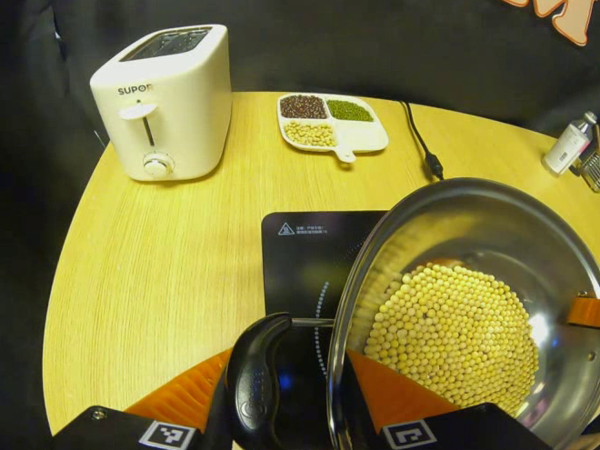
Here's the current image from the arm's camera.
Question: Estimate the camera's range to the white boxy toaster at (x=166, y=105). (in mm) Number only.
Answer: 231

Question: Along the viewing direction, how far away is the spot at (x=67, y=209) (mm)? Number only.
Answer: 442

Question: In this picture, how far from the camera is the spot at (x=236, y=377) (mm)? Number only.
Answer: 100

